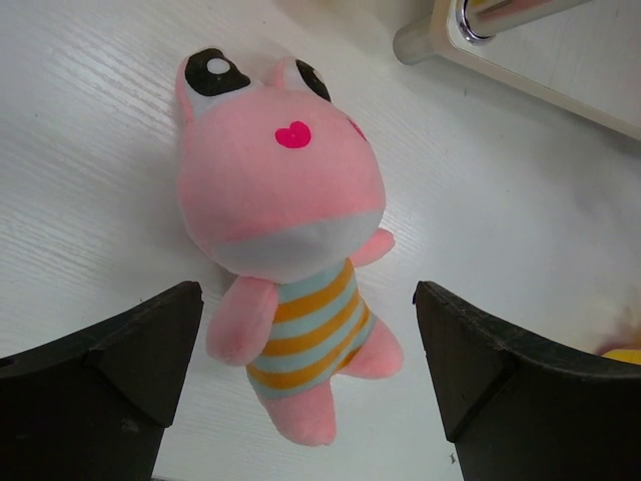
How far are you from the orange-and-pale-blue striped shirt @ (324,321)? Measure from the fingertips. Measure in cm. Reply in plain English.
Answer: That's about 5.8 cm.
